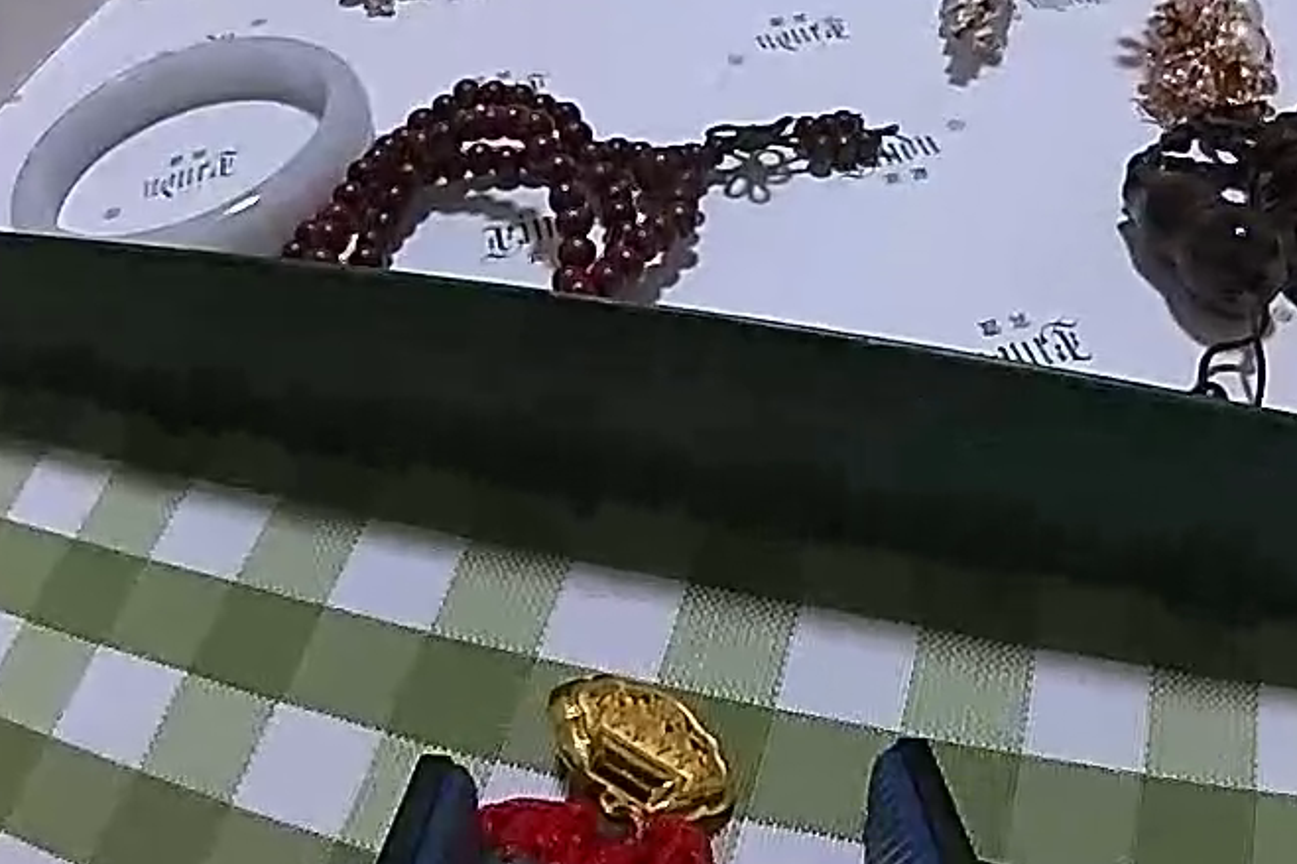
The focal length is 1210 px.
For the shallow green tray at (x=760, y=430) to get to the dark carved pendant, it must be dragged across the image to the right.
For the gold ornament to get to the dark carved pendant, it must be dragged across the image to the right.
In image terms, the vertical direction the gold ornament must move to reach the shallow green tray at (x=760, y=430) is up.
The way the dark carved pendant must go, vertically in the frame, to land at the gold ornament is down.
